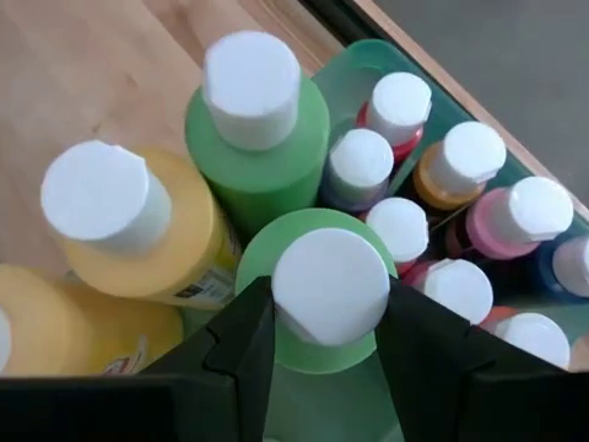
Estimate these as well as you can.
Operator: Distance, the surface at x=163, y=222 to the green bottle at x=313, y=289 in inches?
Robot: 2.0 inches
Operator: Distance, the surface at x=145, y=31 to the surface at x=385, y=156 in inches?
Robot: 9.4 inches
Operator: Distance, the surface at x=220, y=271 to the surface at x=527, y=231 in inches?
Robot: 5.0 inches
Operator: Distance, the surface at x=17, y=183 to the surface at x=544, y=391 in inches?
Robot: 12.9 inches
